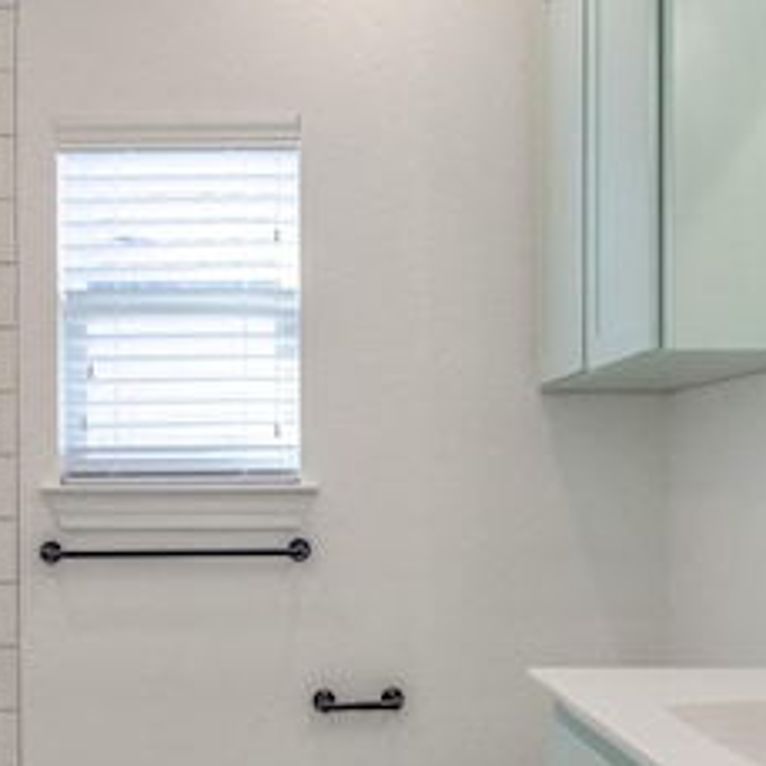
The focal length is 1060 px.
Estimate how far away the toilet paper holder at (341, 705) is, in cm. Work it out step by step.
Edges: (310, 701), (405, 698)
True size ≈ 22.0 cm
Apparent size = sqrt((405 - 310)^2 + (701 - 698)^2) = 95 px
Distance = focal length * true size / apparent size = 1060 * 22.0 / 95 = 245.5 cm
